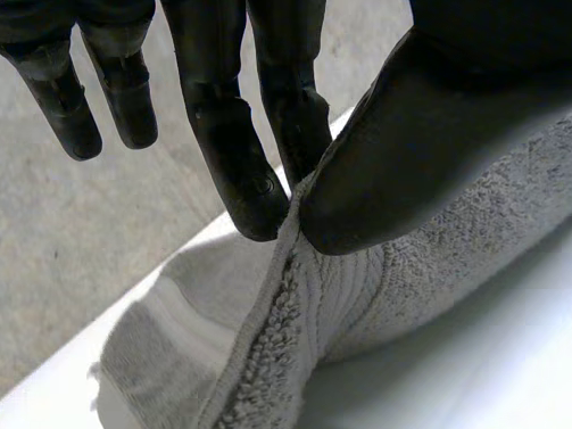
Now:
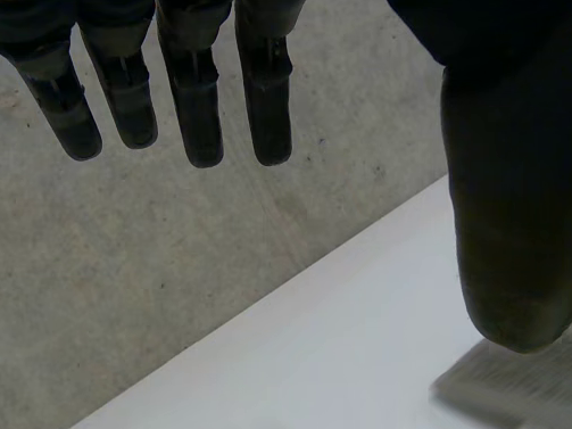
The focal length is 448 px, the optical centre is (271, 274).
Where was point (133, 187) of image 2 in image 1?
[4, 145]
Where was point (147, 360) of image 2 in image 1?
[50, 338]
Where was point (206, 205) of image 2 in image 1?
[94, 161]
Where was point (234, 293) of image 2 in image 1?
[139, 254]
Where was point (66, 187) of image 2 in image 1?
out of view
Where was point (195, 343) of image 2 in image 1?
[102, 313]
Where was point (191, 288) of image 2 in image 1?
[90, 254]
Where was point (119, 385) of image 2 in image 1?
[21, 370]
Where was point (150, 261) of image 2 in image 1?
[37, 228]
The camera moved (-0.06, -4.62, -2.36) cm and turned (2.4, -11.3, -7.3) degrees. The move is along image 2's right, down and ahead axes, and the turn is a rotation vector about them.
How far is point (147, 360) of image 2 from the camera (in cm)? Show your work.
In image 1: (50, 338)
Lens distortion: small
With the camera's turn undone = (50, 338) rotated by (-2.4, 11.3, 7.3) degrees = (143, 330)
Disparity in y = 330 − 360 = -30 px
Pixels from centre = 330 − 274 = 56 px
Depth = (focal length × move down − pixels from centre × move ahead) / disparity = (448 × (-4.62) − 56 × (-2.36)) / (-30) = (-2069.76 − (-132.16)) / (-30) = -1937.6 / (-30) = 64.6 cm
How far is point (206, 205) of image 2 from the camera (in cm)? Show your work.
In image 1: (94, 161)
Lens distortion: small
With the camera's turn undone = (94, 161) rotated by (-2.4, 11.3, 7.3) degrees = (204, 171)
Disparity in y = 171 − 205 = -34 px
Pixels from centre = 171 − 274 = -103 px
Depth = (focal length × move down − pixels from centre × move ahead) / disparity = (448 × (-4.62) − (-103) × (-2.36)) / (-34) = (-2069.76 − 243.08) / (-34) = -2312.84 / (-34) = 68.0 cm
